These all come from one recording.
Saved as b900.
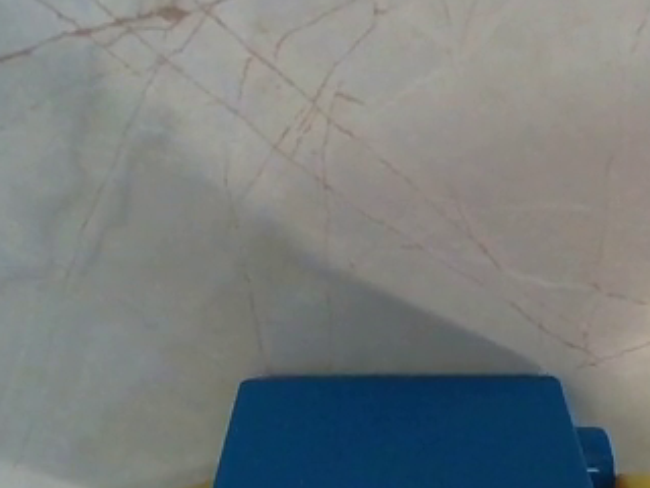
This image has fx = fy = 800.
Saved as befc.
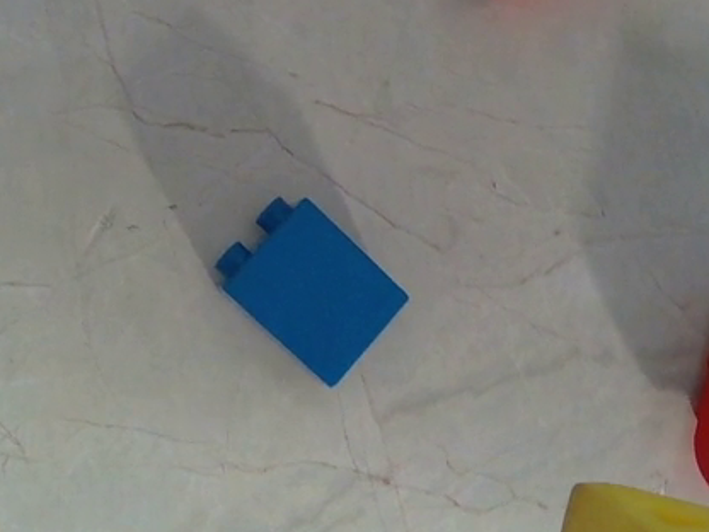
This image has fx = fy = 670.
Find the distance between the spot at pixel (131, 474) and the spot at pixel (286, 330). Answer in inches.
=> Looks like 2.2 in.
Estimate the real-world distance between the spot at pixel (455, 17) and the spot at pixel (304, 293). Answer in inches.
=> roughly 3.7 in
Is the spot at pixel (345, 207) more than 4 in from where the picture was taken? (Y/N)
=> Y
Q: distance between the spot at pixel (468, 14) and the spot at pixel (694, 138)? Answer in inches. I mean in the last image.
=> Around 3.3 in.
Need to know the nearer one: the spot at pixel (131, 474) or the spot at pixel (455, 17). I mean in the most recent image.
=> I'd say the spot at pixel (131, 474).
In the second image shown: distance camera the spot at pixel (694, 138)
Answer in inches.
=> I'd estimate 8.8 in.
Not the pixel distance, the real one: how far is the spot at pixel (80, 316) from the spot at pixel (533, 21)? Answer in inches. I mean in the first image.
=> It's about 2.4 in.
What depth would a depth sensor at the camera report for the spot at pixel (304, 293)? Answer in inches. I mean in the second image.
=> It's roughly 6.7 in from the lens.
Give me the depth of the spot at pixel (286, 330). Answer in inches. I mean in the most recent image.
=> Estimated at 6.6 in.
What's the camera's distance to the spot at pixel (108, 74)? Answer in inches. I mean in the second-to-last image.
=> Looks like 3.3 in.
